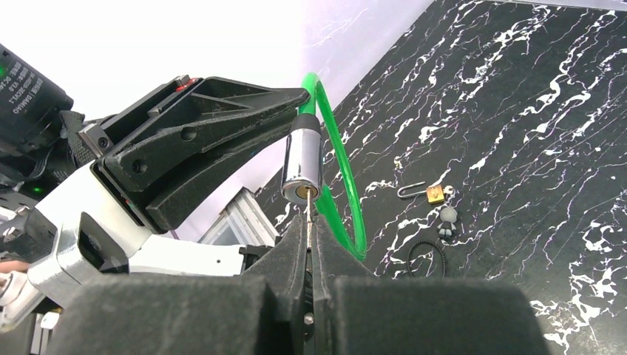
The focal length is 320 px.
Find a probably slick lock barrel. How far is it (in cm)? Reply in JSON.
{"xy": [301, 177], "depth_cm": 15.8}
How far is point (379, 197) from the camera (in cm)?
61.3
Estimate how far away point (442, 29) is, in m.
0.74
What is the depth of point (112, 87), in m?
0.58
